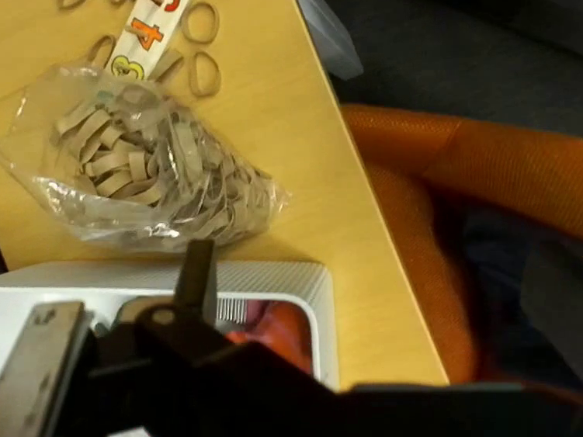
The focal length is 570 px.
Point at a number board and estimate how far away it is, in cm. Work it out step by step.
Position in the image: (153, 21)
Edge pixels: (129, 17), (172, 37)
Size in pixels = sqrt((172 - 129)**2 + (37 - 17)**2) = 47 px
True size ~ 5.5 cm
Distance = focal length * true size / size in pixels = 570 * 5.5 / 47 = 66.7 cm
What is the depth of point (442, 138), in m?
0.664
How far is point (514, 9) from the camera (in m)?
1.149
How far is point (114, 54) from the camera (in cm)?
63.9
